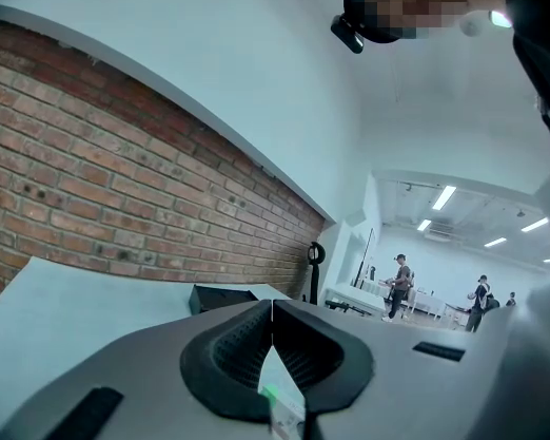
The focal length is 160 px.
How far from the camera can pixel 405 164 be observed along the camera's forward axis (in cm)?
135.0

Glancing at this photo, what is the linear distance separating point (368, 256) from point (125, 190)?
10.563 feet

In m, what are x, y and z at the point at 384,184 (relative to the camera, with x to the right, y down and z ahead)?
(2.631, -0.869, 3.388)

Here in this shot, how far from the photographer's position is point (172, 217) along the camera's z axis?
55.8 cm

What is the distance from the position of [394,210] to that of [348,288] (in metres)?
4.13

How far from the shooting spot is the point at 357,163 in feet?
5.30

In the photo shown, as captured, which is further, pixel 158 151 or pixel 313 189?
pixel 313 189

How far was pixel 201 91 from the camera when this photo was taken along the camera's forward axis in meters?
0.42

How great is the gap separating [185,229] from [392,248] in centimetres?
633.0

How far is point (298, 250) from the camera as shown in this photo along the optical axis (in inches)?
52.62

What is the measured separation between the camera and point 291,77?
2.316 feet

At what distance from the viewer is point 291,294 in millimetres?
1401

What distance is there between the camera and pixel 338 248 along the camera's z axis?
1.57 m

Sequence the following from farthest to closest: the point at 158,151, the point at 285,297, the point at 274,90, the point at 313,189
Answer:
1. the point at 313,189
2. the point at 285,297
3. the point at 274,90
4. the point at 158,151

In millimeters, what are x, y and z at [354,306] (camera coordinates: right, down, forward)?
(787, 847, 1362)

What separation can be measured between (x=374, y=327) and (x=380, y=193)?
4.76 meters

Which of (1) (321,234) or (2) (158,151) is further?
(1) (321,234)

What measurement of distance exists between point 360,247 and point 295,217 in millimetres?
2310

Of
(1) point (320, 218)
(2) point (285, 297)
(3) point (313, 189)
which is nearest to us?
(2) point (285, 297)

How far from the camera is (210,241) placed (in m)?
0.70

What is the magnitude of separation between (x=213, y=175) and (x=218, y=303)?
0.52 meters

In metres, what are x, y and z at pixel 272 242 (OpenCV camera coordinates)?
(-0.017, 0.148, 1.054)

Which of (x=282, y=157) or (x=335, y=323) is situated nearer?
(x=335, y=323)
